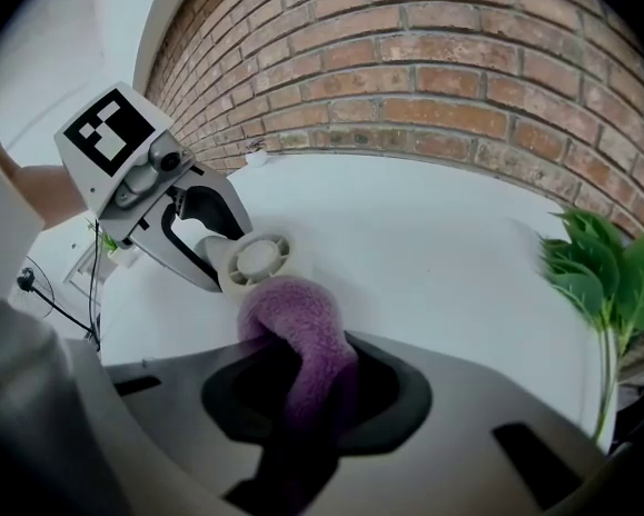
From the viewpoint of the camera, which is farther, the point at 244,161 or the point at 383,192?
the point at 244,161

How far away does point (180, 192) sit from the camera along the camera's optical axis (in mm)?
121

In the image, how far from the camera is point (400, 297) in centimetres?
12.3

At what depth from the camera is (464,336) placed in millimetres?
92

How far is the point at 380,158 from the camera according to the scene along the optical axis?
12.13 inches

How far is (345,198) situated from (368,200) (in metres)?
0.034

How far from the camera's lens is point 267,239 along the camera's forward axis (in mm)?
132

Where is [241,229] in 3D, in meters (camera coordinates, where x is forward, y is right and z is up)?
(0.161, -0.083, 0.029)

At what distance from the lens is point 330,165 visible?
1.064ft

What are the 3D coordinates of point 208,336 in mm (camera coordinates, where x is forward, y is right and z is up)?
(125, -100, -71)

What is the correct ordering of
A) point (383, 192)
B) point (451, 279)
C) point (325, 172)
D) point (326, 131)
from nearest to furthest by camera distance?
point (451, 279) → point (383, 192) → point (325, 172) → point (326, 131)

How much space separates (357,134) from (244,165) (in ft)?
1.648

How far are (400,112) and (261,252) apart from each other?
343mm

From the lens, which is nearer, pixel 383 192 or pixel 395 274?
pixel 395 274

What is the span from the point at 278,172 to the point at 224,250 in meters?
0.275

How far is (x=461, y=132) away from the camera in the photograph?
0.642 feet

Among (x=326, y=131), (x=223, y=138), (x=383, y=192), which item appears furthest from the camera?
(x=223, y=138)

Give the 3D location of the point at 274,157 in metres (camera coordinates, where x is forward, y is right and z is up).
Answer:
(0.454, -0.148, 0.308)

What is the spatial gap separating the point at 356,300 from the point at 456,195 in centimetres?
21.7

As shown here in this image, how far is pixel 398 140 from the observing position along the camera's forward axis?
27.2 cm

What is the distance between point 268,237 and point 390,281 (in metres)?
0.108

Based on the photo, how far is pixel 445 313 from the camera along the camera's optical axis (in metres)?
0.107

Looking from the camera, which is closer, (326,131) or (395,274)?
(395,274)
